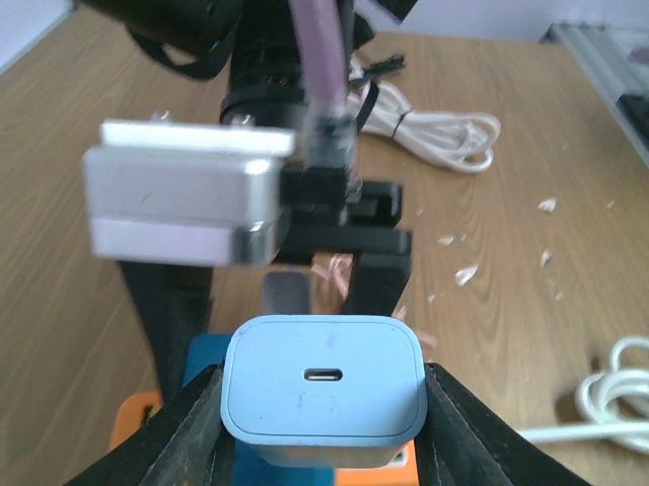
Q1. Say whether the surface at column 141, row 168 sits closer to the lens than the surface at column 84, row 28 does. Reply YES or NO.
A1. YES

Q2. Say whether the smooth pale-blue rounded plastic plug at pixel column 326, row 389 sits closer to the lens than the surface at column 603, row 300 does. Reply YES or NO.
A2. YES

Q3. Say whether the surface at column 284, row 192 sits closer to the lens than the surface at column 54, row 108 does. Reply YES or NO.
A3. YES

